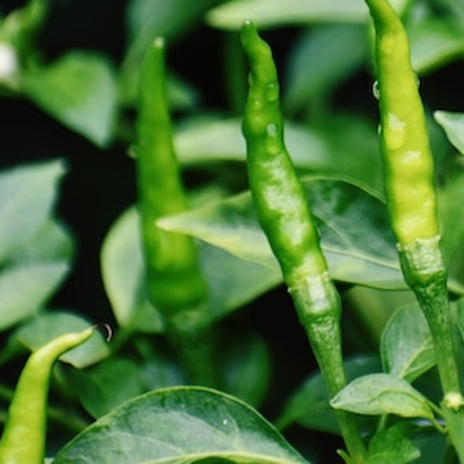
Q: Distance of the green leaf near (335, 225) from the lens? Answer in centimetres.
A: The camera is 32.8 centimetres from the green leaf near (335, 225).
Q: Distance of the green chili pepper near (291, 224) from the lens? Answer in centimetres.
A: The camera is 30.9 centimetres from the green chili pepper near (291, 224).
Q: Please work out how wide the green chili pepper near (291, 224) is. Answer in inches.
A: roughly 0.3 inches
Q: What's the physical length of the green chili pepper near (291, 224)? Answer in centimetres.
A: Around 7.6 centimetres long.
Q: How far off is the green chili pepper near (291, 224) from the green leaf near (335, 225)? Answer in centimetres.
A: Around 2.0 centimetres.
